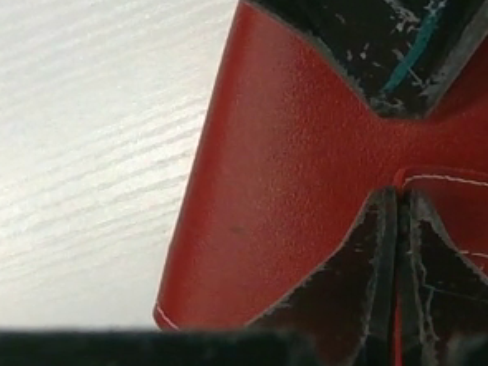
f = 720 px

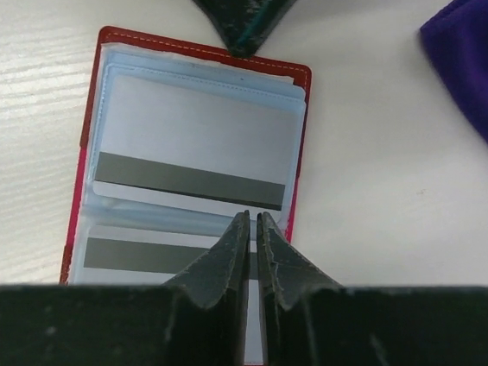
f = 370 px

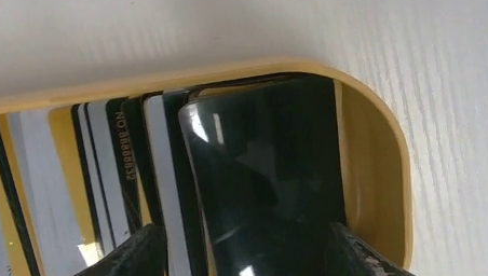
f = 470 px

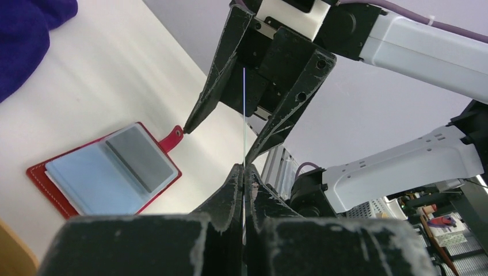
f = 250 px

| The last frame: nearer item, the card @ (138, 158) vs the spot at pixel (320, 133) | The card @ (138, 158) |
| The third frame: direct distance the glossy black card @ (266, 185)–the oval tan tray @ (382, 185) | 4.0 centimeters |
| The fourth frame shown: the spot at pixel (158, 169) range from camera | 34.1 centimeters |
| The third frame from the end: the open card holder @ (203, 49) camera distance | 18.4 centimeters |
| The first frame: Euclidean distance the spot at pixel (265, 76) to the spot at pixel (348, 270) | 7.0 centimeters |
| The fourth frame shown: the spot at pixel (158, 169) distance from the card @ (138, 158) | 3.1 centimeters |
